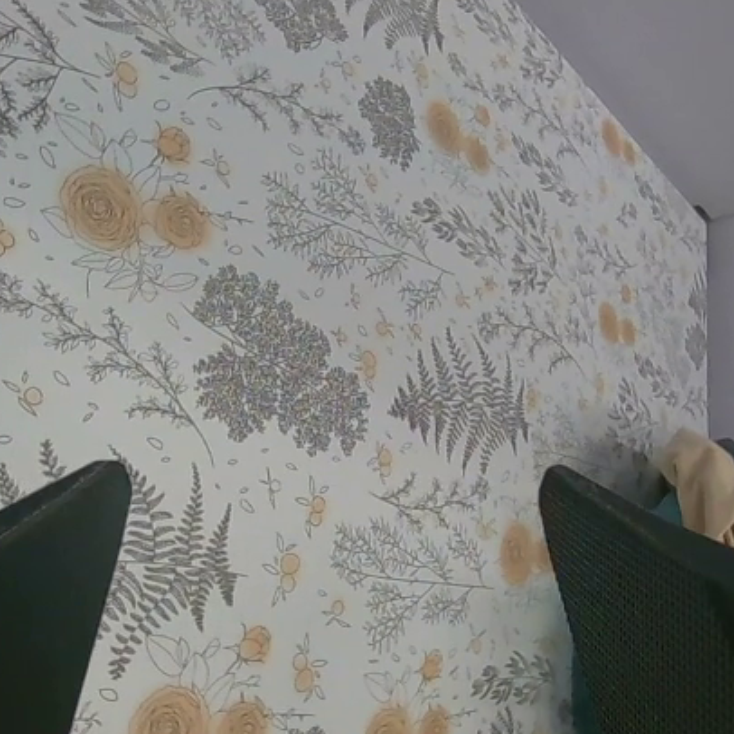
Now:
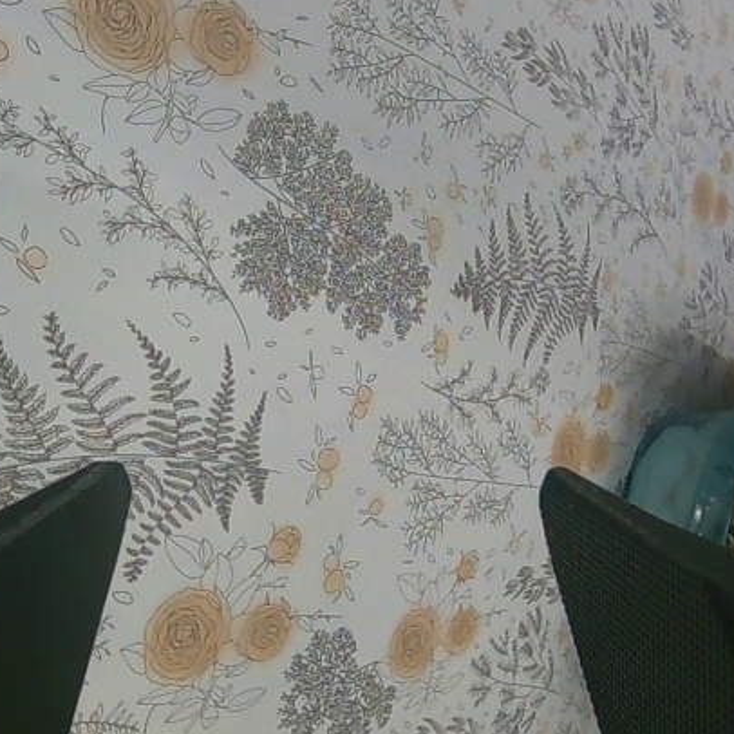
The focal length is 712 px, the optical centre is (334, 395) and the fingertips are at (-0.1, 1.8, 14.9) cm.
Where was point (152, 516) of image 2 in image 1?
[134, 617]
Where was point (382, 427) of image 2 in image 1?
[337, 534]
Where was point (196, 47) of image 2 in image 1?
[160, 229]
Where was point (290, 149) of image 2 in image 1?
[239, 302]
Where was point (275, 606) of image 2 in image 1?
[250, 704]
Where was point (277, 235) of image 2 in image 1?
[233, 371]
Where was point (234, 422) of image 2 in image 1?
[203, 530]
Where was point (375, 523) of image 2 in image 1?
[338, 623]
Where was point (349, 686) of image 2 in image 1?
out of view
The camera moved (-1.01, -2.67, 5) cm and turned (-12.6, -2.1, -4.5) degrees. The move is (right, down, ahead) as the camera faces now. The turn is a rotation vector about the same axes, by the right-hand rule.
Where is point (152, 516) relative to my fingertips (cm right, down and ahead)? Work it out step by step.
Same point in image 1: (134, 617)
Lens distortion: small
With the camera's turn undone = (134, 617) rotated by (12.6, 2.1, 4.5) degrees = (159, 438)
Parallax in y = 438 - 516 = -78 px
Pixels from centre = 438 - 395 = 43 px
Depth = (focal length × move down - pixels from centre × move ahead) / parallax = (712 × (-2.67) - 43 × 5) / (-78) = (-1901.04 - 215) / (-78) = -2116.04 / (-78) = 27.1 cm
Right of the camera = (x - centre x) × depth / focal length = (152 - 334) × 27.1 / 712 = -6.9 cm
Down from the camera = (y - centre y) × depth / focal length = (516 - 395) × 27.1 / 712 = 4.6 cm
Offset = (right, down, depth) - fingertips = (-6.9, 4.6, 27.1) - (-0.1, 1.8, 14.9) = (-6.8, 2.8, 12.2) cm
Between the fingers? no
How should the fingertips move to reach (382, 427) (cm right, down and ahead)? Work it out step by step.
Same point in image 1: (337, 534)
Lens distortion: small
With the camera's turn undone = (337, 534) rotated by (12.6, 2.1, 4.5) degrees = (358, 377)
Parallax in y = 377 - 427 = -50 px
Pixels from centre = 377 - 395 = -18 px
Depth = (focal length × move down - pixels from centre × move ahead) / parallax = (712 × (-2.67) - (-18) × 5) / (-50) = (-1901.04 - (-90)) / (-50) = -1811.04 / (-50) = 36.2 cm
Right of the camera = (x - centre x) × depth / focal length = (382 - 334) × 36.2 / 712 = 2.4 cm
Down from the camera = (y - centre y) × depth / focal length = (427 - 395) × 36.2 / 712 = 1.6 cm
Offset = (right, down, depth) - fingertips = (2.4, 1.6, 36.2) - (-0.1, 1.8, 14.9) = (2.5, -0.2, 21.3) cm
Between the fingers? no
